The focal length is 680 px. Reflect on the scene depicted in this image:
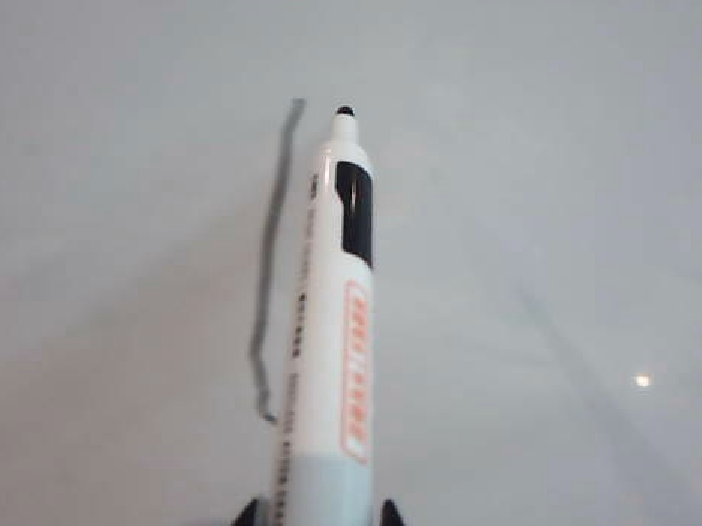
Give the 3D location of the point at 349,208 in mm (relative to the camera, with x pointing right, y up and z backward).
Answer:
(0, 11, -131)

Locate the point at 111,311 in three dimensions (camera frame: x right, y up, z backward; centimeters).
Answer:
(-9.0, -1.8, -26.5)

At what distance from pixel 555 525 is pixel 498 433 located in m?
0.038

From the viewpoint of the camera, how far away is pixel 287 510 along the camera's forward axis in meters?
0.094

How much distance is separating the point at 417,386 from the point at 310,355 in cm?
12.5

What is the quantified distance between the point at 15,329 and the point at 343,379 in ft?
0.733

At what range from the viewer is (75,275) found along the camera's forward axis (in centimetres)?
26.5

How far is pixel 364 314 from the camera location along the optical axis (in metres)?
0.120

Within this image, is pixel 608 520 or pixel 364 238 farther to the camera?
pixel 608 520

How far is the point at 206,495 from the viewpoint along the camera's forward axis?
11.10 inches

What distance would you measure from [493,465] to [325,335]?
0.456 feet

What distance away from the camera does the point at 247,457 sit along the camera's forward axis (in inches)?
10.51

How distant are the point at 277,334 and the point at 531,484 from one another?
3.96 inches

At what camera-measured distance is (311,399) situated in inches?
4.14

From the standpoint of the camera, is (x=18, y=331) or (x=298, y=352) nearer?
(x=298, y=352)

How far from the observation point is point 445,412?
229 millimetres

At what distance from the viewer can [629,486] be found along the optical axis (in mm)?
214

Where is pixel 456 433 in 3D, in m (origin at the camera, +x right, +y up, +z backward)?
(0.036, -0.057, -0.230)

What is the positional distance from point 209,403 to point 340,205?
15.6 centimetres

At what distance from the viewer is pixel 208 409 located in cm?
26.5
